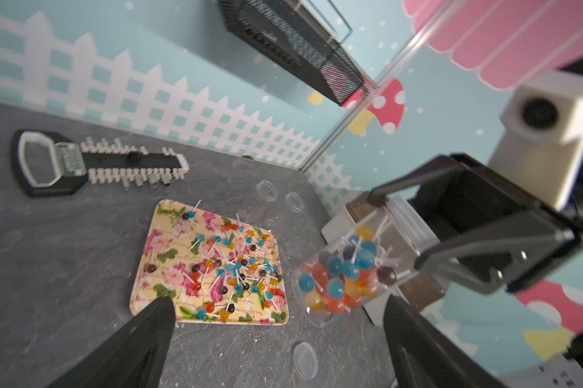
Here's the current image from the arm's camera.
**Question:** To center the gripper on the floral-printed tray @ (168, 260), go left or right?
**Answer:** Left.

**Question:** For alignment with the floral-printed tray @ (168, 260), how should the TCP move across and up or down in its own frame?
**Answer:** Left by 19.3 centimeters, down by 19.8 centimeters.

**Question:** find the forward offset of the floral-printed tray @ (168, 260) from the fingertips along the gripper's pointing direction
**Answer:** 22.9 centimeters.

